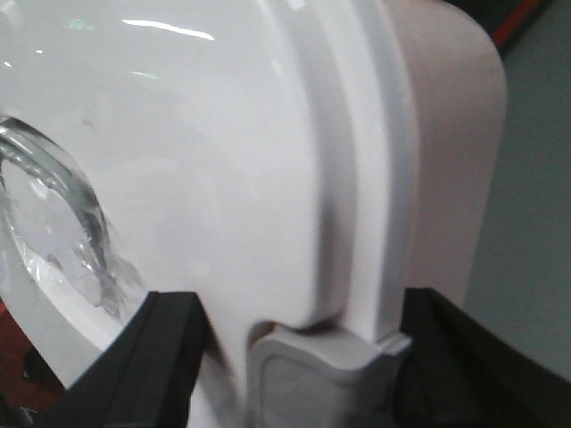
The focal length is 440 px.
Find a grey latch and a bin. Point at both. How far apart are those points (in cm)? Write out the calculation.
Grey latch: pixel (321, 374), depth ≈ 8.3 cm
Bin: pixel (223, 134), depth ≈ 8.8 cm
Difference across the image ≈ 4.9 cm
Depth difference = 8.8 - 8.3 = 0.5 cm
Straight-line distance = sqrt(difference across the image^2 + depth difference^2) = sqrt(4.9^2 + 0.5^2) = 4.9 cm
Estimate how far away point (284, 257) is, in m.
0.088
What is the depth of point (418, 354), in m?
0.086
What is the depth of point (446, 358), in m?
0.083
